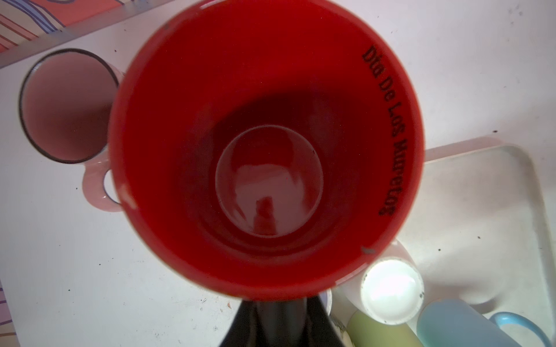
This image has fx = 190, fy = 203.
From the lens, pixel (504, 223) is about 25.7 cm away.
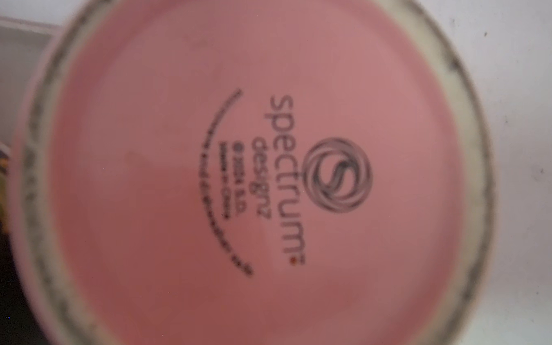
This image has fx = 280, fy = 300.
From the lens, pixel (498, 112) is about 21.2 cm away.
